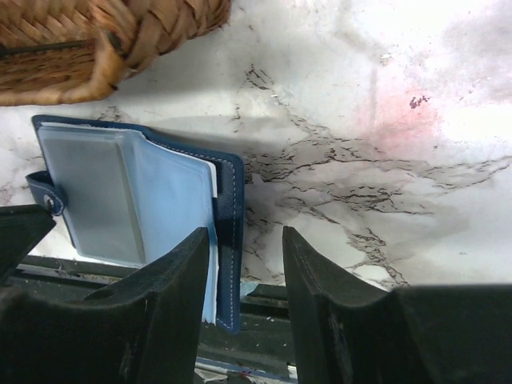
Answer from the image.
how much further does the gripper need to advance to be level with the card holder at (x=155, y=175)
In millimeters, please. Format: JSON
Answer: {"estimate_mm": 39}
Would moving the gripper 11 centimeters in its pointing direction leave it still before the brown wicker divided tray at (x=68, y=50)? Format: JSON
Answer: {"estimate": false}
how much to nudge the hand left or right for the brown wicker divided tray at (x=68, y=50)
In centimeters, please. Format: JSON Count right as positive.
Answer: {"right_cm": -9.2}
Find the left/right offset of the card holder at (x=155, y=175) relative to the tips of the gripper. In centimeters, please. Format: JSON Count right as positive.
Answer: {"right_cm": -5.0}
